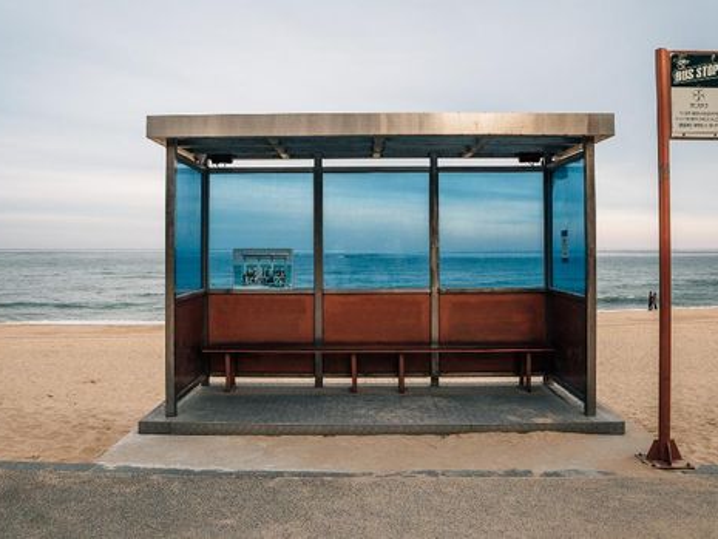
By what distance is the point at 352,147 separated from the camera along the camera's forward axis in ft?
23.4

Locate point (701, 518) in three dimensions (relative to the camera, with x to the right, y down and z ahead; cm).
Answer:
(228, 165, 419)

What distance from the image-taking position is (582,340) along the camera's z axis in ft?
21.5

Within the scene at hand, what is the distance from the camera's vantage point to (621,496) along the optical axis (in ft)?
14.9

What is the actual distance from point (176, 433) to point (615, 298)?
39.3 meters

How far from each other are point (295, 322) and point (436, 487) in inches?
137

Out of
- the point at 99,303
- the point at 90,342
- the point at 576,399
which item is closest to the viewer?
the point at 576,399

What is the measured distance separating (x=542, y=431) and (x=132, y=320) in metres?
24.9

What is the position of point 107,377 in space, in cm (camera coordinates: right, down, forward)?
(-469, 201, 1129)

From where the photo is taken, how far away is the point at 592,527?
13.2 ft

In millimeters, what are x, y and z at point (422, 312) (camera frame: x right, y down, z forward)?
(788, 540, 7732)

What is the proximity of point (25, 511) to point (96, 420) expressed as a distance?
3.80 meters

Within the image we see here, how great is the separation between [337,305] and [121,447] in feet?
10.2

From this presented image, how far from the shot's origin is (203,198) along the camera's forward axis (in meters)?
7.50

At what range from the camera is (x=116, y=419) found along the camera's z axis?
7914 millimetres

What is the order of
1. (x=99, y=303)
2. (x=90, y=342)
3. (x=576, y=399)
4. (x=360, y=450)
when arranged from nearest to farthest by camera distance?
(x=360, y=450) < (x=576, y=399) < (x=90, y=342) < (x=99, y=303)

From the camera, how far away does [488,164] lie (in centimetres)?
785

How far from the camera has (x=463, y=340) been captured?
7757 millimetres

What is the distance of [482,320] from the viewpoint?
7.75 meters

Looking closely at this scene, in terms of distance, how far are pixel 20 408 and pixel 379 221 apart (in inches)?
224

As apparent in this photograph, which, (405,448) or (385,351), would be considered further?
(385,351)

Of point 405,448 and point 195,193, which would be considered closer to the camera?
point 405,448
